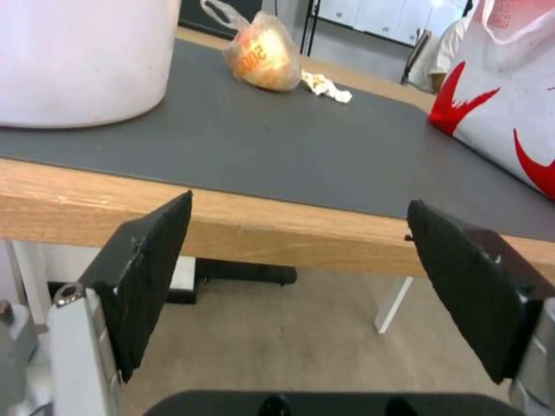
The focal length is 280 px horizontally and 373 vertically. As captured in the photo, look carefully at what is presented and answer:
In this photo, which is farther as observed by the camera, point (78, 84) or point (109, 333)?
point (78, 84)

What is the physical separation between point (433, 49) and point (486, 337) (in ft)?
7.737

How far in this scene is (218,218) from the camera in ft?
0.532

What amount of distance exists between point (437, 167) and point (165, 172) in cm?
29.8

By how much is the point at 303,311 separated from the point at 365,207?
109.5 cm

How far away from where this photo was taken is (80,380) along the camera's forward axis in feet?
0.189

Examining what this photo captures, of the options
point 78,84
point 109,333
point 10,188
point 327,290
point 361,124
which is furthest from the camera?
point 327,290

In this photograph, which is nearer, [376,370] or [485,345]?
[485,345]

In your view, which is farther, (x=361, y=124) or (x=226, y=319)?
(x=226, y=319)

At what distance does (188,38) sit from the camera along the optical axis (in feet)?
1.752

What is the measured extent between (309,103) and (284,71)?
4.9cm

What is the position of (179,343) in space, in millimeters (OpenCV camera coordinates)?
(-356, 365, 1020)

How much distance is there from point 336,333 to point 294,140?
3.514 feet

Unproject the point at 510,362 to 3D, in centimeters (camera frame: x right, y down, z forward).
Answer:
(6.5, 3.2, 7.7)

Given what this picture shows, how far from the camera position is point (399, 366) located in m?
1.179

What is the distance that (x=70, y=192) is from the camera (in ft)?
0.462

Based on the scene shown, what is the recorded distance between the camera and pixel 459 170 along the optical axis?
1.127ft

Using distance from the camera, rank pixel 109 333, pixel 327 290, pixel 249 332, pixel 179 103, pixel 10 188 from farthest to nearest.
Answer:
pixel 327 290
pixel 249 332
pixel 179 103
pixel 10 188
pixel 109 333

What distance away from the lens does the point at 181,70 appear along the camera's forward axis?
13.52 inches

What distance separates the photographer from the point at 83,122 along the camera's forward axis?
0.175 m

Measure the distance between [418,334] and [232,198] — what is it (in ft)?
4.659

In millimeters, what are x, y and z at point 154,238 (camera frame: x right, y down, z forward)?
(-40, 7, 92)

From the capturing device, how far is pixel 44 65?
0.145 metres
